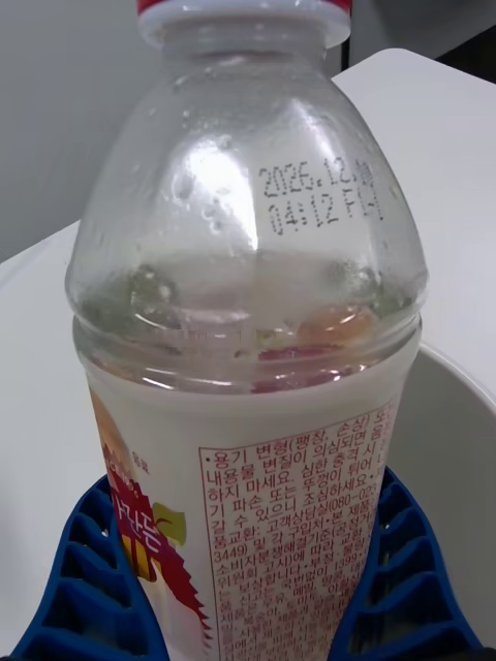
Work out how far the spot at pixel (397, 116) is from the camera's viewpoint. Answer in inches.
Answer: 26.2
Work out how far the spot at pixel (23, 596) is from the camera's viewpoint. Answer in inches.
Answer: 15.1
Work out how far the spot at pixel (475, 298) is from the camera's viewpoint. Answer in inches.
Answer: 18.3
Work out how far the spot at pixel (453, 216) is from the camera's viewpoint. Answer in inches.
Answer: 21.1
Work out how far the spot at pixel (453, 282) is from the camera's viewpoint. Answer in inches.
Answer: 19.0
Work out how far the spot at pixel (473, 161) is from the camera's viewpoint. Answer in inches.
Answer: 22.9
